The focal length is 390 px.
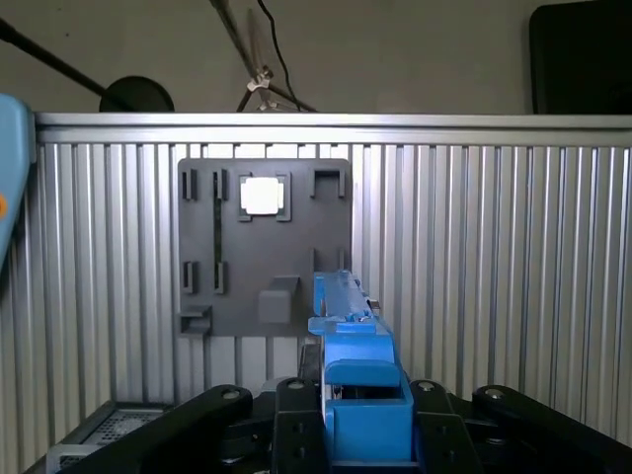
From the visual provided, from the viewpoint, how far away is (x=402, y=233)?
0.48m

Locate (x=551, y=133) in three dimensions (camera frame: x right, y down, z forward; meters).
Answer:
(0.293, -0.135, 0.481)

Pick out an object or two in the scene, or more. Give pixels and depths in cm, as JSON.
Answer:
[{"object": "small processor chip", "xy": [263, 195], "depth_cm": 46.0}, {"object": "grey fixture", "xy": [263, 247], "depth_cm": 47.3}]

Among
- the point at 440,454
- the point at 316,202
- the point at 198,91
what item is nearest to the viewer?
the point at 440,454

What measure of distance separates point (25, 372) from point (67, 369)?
0.06 metres

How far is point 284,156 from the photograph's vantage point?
0.48 meters

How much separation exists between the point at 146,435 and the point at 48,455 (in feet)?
1.16

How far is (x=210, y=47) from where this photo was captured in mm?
1303

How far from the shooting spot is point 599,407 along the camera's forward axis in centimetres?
49.0

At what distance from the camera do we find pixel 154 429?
0.304 ft

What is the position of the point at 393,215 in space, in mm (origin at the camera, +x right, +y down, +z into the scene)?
(96, -33, 483)

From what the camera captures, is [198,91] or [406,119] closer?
[406,119]

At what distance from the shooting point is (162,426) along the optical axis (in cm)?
9.4

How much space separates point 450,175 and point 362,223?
12.5 centimetres

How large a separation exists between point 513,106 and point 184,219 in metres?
1.26

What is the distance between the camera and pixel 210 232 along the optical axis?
0.47 meters

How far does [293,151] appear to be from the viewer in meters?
0.48

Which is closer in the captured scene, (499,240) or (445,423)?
(445,423)
